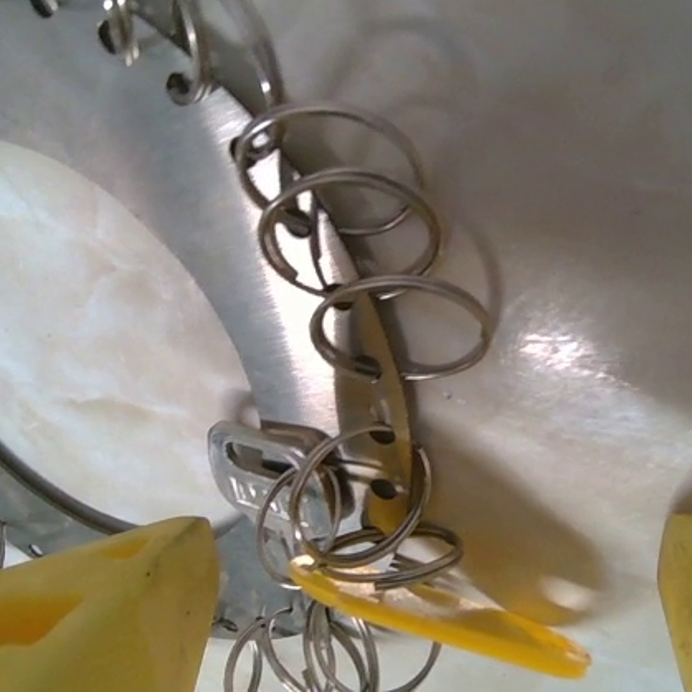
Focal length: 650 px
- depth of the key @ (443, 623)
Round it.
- It's roughly 10 centimetres from the lens.
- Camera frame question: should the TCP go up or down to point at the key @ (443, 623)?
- I'd say down.
